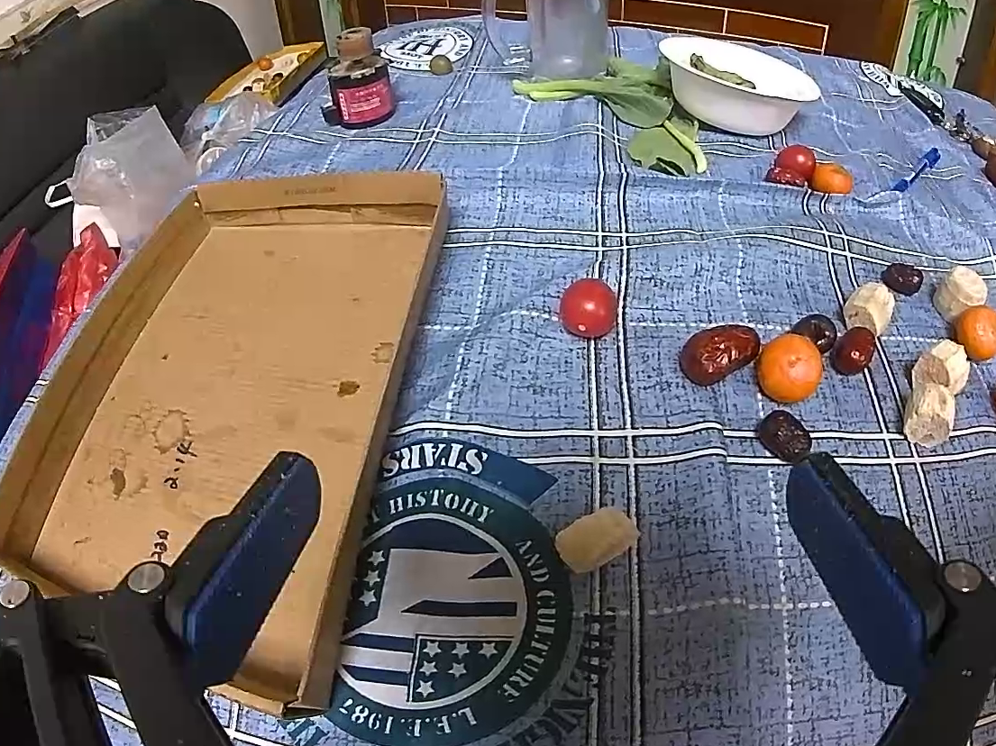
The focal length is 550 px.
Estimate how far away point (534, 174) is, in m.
0.394
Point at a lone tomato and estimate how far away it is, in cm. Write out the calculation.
Location: (588, 307)
Edges: (582, 339), (592, 278)
Size in pixels = √((592 - 582)² + (339 - 278)²) = 62 px
True size ≈ 3.1 cm
Distance from the camera = focal length × true size / size in pixels = 550 × 3.1 / 62 = 27.5 cm
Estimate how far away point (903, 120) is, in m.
0.509
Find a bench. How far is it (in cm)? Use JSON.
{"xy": [721, 661], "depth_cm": 16.9}
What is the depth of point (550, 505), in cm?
22.2
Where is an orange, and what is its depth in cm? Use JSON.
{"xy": [790, 368], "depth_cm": 24.7}
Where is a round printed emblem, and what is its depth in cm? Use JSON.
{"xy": [451, 589], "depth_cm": 19.5}
